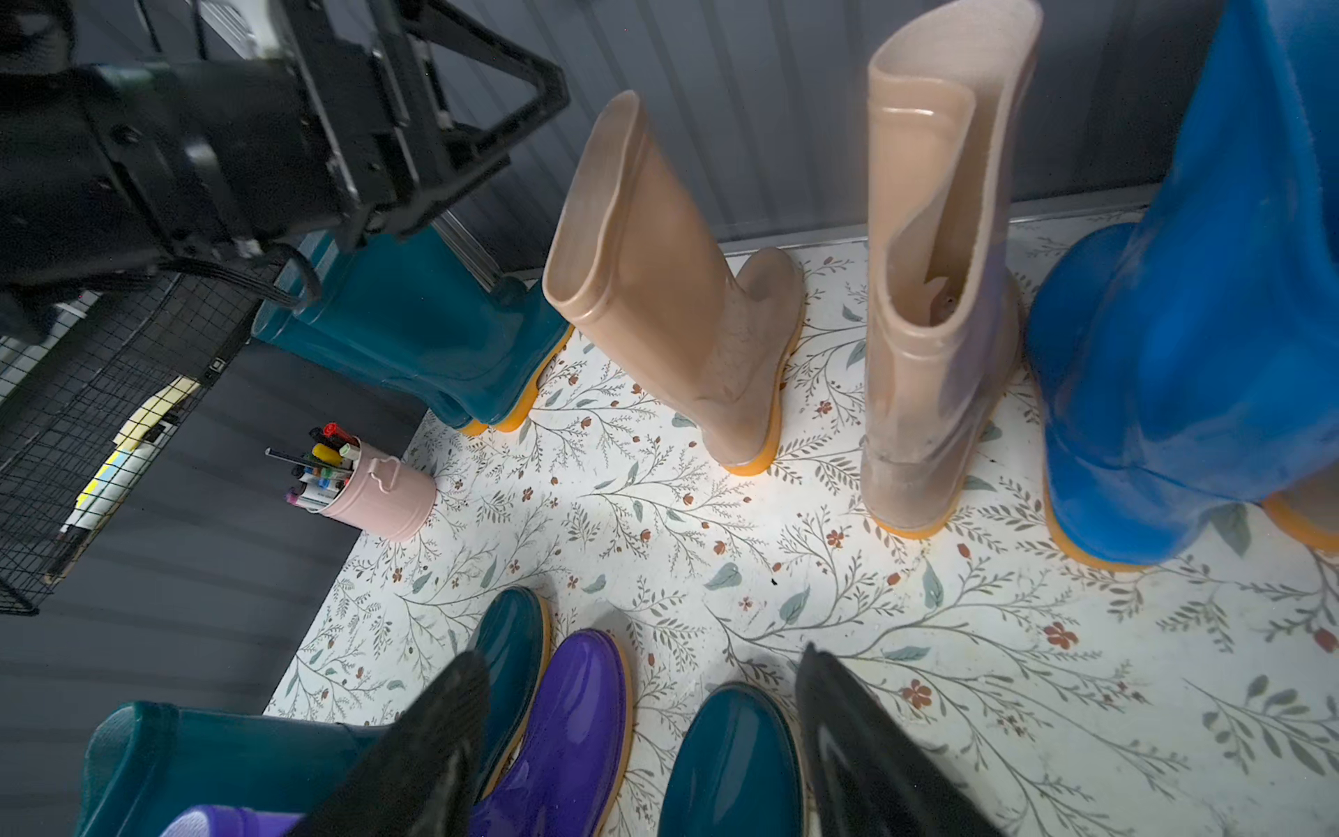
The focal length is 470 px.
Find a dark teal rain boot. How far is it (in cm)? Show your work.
Position in the image: (476, 341)
Opposite edges: (405, 374), (464, 267)
Apparent size = sqrt((464 - 405)^2 + (374 - 267)^2) = 122 px
Actual size: about 13.4 cm
Depth = focal length * actual size / apparent size = 470 * 13.4 / 122 = 51.6 cm
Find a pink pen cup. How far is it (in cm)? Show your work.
Position in the image: (388, 498)
Opposite edges: (349, 481), (428, 516)
Apparent size = sqrt((428 - 349)^2 + (516 - 481)^2) = 86 px
Actual size: about 10.4 cm
Depth = focal length * actual size / apparent size = 470 * 10.4 / 86 = 56.8 cm
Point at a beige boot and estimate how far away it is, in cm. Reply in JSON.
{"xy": [699, 329], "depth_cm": 31.7}
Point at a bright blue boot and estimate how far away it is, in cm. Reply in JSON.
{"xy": [1183, 329], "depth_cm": 15.6}
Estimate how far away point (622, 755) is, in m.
0.362
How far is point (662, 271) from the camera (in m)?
0.283
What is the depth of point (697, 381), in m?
0.315
